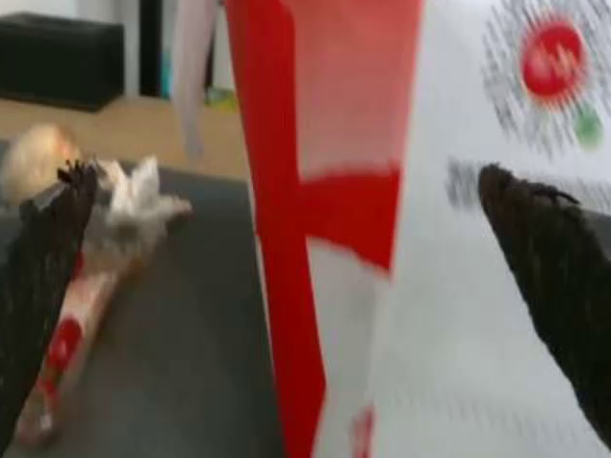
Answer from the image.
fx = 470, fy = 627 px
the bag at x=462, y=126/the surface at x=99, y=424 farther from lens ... surface at x=99, y=424
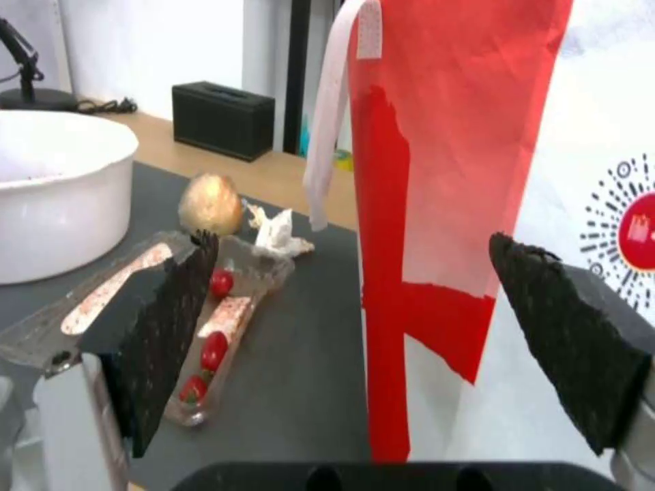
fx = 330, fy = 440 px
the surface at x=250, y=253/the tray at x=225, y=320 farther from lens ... surface at x=250, y=253
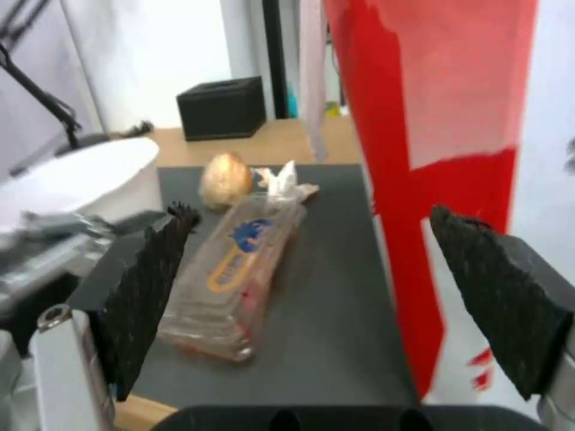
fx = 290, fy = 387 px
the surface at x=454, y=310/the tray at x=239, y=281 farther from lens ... tray at x=239, y=281
